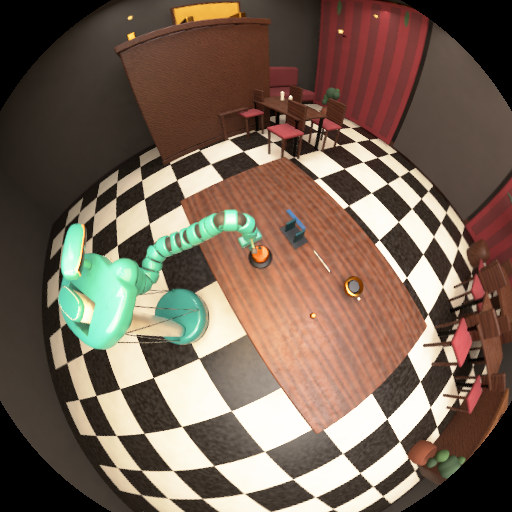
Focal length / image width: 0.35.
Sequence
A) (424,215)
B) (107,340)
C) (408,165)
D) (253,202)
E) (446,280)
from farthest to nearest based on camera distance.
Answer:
(408,165) > (424,215) > (446,280) > (253,202) > (107,340)

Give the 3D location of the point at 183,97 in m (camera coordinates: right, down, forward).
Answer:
(-1.160, -2.536, 1.856)

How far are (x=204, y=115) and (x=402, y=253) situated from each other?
3791 millimetres

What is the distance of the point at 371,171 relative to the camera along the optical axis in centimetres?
246.9

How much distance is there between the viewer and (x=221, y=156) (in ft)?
8.831

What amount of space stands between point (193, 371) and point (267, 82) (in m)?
4.544

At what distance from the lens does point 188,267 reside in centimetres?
185.5

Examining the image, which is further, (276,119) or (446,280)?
(276,119)

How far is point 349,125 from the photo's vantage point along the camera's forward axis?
334.0 cm

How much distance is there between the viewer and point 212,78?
177.3cm

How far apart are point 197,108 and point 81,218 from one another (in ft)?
10.688

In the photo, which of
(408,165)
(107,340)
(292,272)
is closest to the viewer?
(107,340)

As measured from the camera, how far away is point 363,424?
0.999 meters

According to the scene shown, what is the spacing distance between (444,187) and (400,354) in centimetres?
414.8

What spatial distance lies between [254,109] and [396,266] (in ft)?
11.706

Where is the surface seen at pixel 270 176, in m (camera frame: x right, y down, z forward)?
(0.114, -0.627, 1.300)

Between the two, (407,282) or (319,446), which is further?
(407,282)

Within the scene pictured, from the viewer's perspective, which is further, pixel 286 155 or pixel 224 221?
pixel 286 155

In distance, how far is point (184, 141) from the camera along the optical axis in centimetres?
257.8

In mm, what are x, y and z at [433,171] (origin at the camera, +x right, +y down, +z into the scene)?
(3945, -1878, 2172)

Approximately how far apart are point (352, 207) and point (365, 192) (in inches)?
19.59

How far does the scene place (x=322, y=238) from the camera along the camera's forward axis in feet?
3.434

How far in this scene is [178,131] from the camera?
2347 mm
